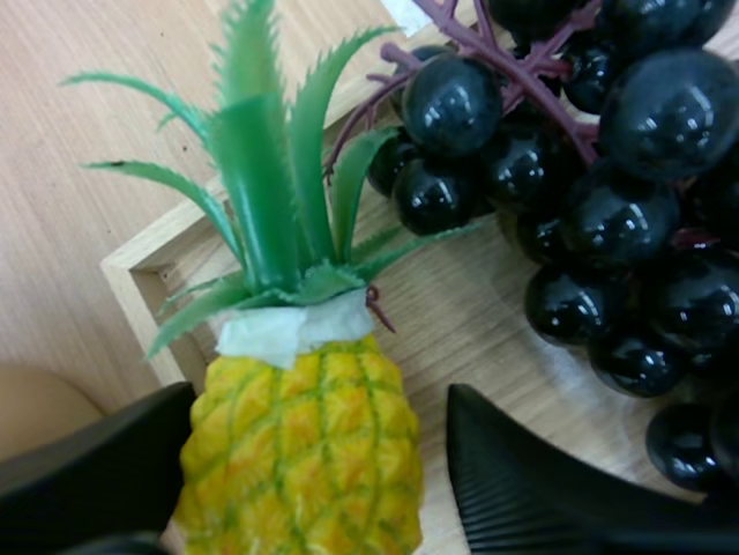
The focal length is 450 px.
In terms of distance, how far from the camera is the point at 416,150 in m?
0.109

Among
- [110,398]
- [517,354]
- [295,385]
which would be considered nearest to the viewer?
[295,385]

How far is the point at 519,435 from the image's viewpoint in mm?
85

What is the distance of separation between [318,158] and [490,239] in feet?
0.202

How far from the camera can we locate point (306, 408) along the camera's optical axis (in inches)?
3.45

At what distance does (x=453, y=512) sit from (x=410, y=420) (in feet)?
0.164

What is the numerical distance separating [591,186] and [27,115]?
0.213 m

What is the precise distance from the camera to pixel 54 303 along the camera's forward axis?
6.85 inches

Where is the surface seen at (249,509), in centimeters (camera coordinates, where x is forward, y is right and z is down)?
(8.3, -2.3, 4.3)

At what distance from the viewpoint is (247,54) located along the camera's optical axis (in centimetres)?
7.1

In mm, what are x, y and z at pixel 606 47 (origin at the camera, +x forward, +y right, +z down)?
(86, 46, -46)

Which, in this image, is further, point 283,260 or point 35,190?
point 35,190

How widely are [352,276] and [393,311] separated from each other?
44 millimetres

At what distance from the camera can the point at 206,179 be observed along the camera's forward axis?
6.46 inches

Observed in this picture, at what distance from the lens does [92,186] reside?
174 millimetres

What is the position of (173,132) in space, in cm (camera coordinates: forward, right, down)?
(16.8, -7.5, -5.7)

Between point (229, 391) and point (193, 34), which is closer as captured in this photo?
point (229, 391)

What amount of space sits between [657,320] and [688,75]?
4.6 centimetres

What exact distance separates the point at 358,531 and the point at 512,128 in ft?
0.294

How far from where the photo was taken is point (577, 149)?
0.098 metres

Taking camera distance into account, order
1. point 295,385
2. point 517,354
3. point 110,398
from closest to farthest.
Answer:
point 295,385 → point 517,354 → point 110,398

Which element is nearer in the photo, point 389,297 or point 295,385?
point 295,385

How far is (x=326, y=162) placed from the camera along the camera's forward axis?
0.452 feet
